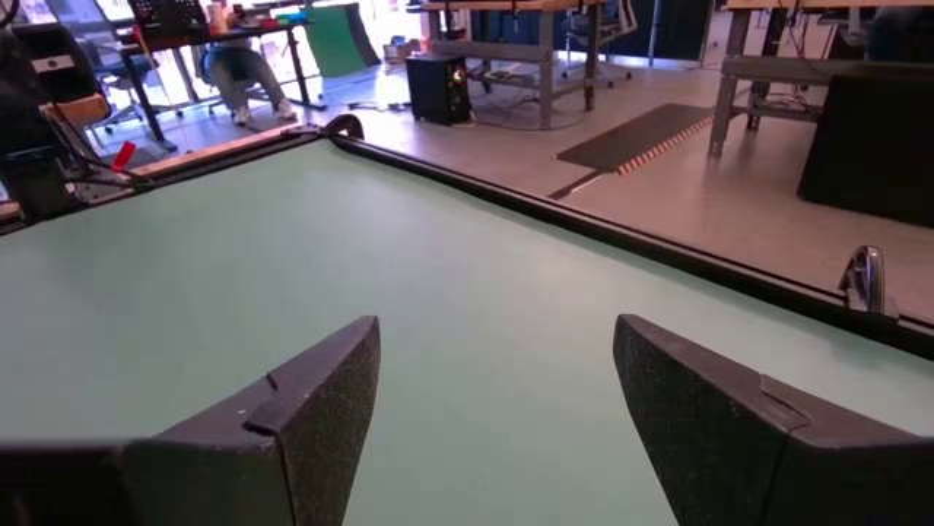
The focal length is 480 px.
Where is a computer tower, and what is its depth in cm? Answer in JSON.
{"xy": [440, 97], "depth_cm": 324.8}
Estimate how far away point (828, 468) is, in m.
0.06
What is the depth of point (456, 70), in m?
3.19
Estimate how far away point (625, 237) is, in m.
0.44
